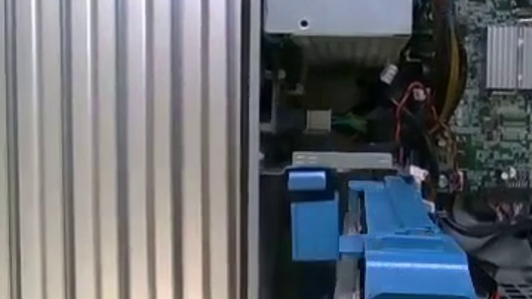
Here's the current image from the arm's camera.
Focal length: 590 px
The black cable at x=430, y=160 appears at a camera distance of 0.346 meters.
